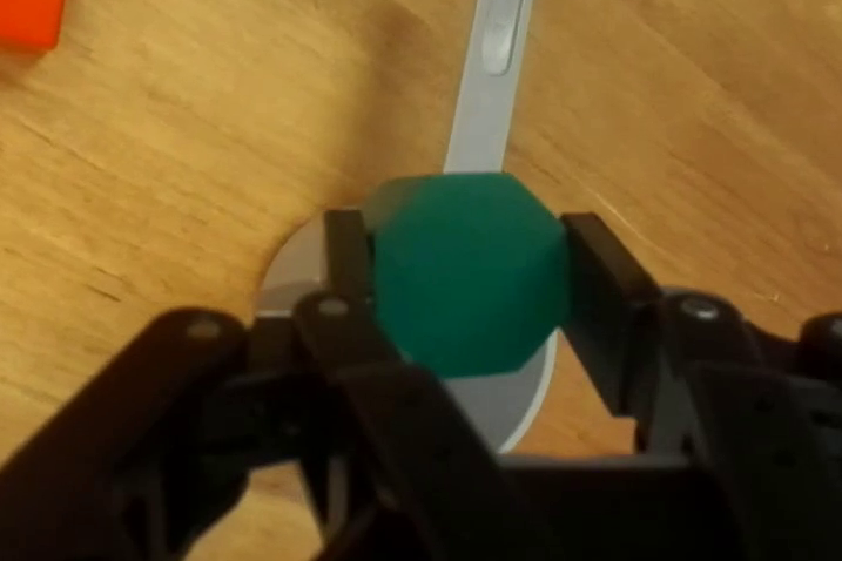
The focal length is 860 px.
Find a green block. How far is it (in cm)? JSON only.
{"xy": [470, 237], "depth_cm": 16.0}
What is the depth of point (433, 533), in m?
0.075
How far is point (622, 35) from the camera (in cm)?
34.4
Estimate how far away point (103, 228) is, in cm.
27.3
